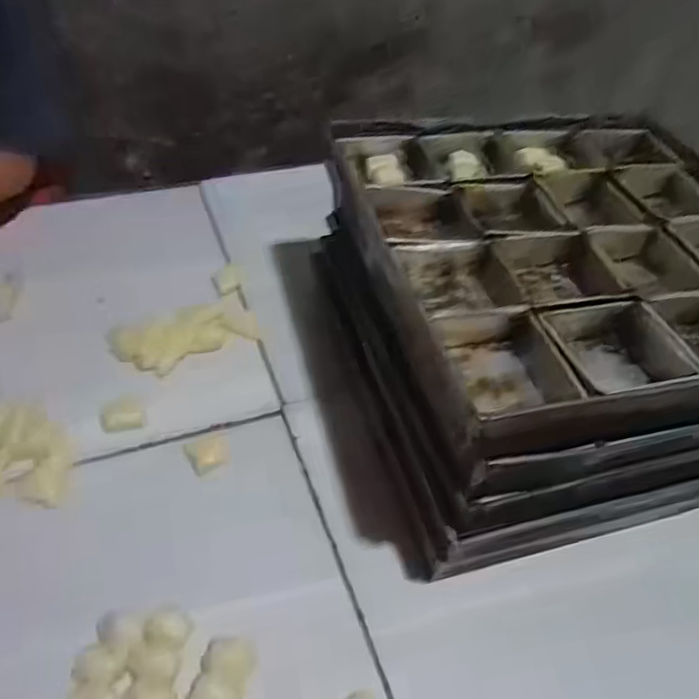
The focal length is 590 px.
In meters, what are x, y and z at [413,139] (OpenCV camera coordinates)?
(0.078, -0.255, 0.720)

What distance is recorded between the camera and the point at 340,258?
76.0cm

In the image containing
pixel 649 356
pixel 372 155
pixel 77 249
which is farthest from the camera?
pixel 77 249

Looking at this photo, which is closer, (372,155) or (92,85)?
(372,155)

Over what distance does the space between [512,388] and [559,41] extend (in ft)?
4.107

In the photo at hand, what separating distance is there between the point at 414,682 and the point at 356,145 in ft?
2.312

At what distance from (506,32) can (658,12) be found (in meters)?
0.339

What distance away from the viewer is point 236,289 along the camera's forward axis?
2.775ft

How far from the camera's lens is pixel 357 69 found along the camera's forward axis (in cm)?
134.6

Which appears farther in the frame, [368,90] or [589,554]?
[368,90]

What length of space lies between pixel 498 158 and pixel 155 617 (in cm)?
64.2

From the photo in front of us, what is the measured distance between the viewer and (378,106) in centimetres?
140.1

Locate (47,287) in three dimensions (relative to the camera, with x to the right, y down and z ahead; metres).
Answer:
(-0.415, -0.085, 0.818)

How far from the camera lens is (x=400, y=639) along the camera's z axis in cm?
81.9

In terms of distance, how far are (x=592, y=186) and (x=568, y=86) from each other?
90.7 centimetres

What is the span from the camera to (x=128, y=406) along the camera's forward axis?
0.709 metres

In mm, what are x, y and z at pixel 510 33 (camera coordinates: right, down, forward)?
(401, -783, 1466)

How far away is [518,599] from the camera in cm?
78.4

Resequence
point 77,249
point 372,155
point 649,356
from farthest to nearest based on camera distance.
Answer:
point 77,249, point 372,155, point 649,356

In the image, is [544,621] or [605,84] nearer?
[544,621]

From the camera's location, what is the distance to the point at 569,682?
737 millimetres

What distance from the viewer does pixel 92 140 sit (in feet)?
4.086

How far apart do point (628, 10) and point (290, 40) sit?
0.753 m
